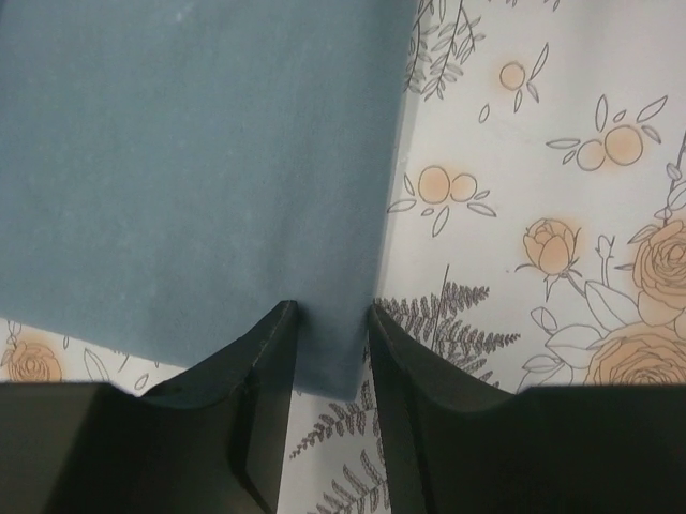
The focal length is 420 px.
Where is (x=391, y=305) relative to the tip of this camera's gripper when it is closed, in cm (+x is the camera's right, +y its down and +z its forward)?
(2.2, -0.2, 0.1)

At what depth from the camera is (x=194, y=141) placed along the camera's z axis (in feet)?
0.490

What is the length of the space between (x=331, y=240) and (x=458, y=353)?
60 mm

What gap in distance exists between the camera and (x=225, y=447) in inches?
2.13

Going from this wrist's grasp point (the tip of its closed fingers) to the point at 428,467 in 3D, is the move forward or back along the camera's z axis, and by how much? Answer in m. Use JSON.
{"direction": "back", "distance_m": 0.090}

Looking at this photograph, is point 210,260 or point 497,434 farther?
point 210,260

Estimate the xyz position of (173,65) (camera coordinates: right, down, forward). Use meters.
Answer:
(-0.058, -0.070, 0.149)

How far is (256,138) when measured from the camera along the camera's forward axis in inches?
5.70

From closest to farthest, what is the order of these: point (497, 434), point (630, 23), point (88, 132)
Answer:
point (497, 434), point (630, 23), point (88, 132)

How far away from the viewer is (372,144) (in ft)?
0.463

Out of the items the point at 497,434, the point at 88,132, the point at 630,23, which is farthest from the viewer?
the point at 88,132

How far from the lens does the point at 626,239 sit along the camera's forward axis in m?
0.136

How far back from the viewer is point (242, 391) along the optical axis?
2.86 inches

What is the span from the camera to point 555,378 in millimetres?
145

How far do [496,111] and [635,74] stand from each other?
1.68 inches

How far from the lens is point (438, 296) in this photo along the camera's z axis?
0.485 ft

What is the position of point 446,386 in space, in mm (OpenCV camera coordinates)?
(20, 23, 77)

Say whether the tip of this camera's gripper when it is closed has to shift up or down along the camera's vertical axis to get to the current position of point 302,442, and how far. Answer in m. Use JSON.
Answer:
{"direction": "down", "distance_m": 0.052}

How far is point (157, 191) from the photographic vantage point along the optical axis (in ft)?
0.504

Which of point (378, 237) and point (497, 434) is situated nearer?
point (497, 434)

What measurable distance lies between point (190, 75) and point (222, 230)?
0.056m

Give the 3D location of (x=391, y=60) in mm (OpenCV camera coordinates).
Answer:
(19, -66, 137)

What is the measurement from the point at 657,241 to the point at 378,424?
11.2 centimetres

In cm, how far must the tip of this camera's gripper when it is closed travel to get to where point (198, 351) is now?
5.2

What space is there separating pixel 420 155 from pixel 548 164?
4.2 cm

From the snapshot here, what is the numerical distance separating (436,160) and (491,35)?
0.043 meters

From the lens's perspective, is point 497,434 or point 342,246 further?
point 342,246
